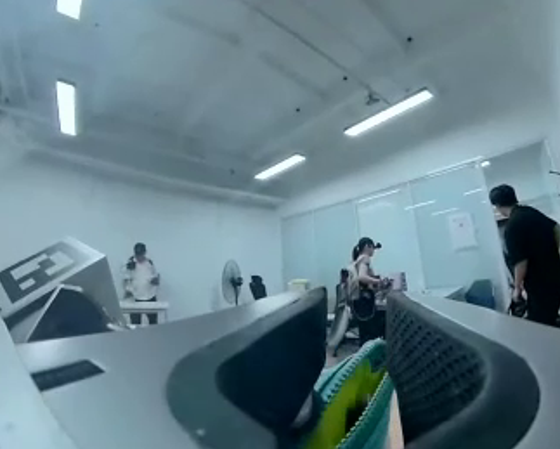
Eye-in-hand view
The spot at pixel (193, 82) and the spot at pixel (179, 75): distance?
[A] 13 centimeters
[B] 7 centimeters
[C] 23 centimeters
C
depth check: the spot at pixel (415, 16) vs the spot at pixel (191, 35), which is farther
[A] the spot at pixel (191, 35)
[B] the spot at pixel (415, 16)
A
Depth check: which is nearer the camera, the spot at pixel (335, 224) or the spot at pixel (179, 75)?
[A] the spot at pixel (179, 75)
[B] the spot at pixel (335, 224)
A
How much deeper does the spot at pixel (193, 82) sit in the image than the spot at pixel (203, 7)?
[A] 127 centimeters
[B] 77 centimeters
A
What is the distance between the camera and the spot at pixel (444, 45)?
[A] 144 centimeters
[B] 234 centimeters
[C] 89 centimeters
B
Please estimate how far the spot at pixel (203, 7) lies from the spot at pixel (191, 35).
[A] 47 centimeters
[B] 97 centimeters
A
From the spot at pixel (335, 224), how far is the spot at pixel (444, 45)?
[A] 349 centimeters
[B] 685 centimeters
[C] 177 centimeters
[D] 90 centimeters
A
